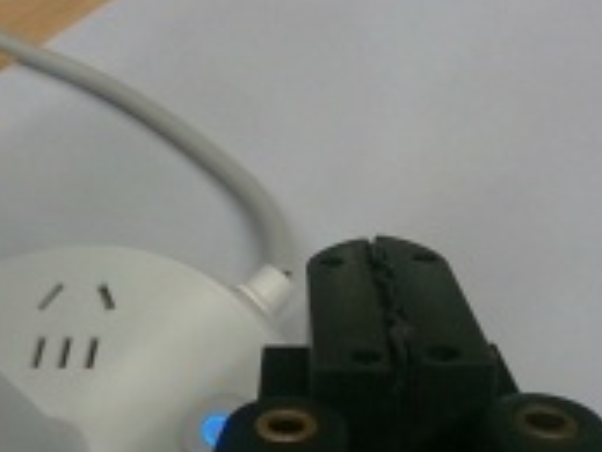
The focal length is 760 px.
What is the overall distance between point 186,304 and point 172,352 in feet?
0.04

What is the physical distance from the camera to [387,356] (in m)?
0.08

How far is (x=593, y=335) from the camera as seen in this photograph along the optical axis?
18.9 centimetres

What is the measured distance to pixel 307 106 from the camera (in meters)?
0.24

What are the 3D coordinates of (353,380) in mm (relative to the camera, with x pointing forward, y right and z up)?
(74, 5, -15)

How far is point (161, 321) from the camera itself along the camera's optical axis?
171mm

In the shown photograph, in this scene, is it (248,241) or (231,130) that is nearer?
(248,241)

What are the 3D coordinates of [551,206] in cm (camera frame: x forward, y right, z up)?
(21.1, 7.0, 0.5)

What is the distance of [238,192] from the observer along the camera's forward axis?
0.23 m

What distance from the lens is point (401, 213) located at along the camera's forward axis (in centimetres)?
21.6

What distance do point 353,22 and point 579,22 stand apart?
0.07 m

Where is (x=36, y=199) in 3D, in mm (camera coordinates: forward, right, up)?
(234, -82, 8)

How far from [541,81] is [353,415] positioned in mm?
187

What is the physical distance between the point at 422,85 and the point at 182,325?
0.12 meters

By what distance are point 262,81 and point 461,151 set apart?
0.07 meters

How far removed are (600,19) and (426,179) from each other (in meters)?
0.09

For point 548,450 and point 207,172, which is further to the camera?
point 207,172

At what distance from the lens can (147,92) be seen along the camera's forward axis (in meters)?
0.26

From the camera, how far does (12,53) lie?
269mm

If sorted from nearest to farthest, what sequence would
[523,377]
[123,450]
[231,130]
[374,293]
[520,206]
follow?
[374,293] → [123,450] → [523,377] → [520,206] → [231,130]

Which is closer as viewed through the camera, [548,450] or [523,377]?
[548,450]

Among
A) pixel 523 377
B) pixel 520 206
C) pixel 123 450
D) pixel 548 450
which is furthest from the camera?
pixel 520 206

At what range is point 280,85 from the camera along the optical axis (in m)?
0.25
